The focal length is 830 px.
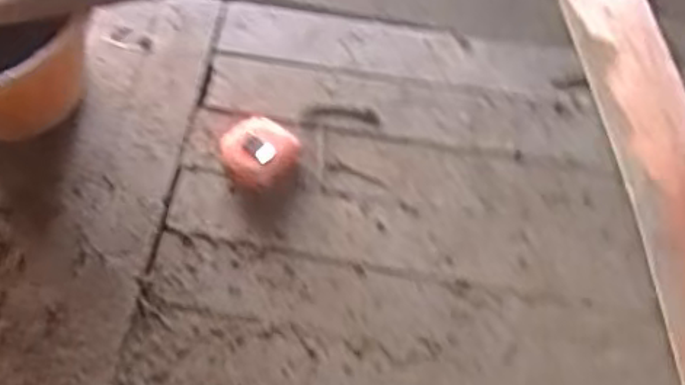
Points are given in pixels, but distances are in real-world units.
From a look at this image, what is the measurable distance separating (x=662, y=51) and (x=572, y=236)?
0.821 ft

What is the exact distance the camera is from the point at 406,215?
0.839 m

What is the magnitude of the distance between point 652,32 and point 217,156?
0.496 meters

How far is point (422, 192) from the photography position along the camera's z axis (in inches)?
33.42

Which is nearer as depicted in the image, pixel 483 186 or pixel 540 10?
pixel 483 186

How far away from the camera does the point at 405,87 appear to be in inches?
35.47

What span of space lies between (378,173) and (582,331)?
24.3cm

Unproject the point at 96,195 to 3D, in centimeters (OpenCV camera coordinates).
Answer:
(-25.5, 0.3, 83.7)

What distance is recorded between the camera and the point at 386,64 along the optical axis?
0.917 metres

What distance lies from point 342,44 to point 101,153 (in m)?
0.294

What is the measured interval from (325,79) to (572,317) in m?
0.350

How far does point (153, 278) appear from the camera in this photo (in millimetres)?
805

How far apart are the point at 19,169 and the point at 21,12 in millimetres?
190

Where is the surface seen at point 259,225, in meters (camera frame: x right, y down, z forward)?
(-0.085, 0.033, 0.832)

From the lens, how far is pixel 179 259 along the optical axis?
2.676 feet

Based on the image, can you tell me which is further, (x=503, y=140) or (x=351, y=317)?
(x=503, y=140)

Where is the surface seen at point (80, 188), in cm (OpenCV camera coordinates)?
(-27.2, -0.5, 83.7)

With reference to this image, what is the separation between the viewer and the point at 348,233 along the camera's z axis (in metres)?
0.833

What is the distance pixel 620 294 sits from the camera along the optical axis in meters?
0.801

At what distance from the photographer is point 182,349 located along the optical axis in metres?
0.776
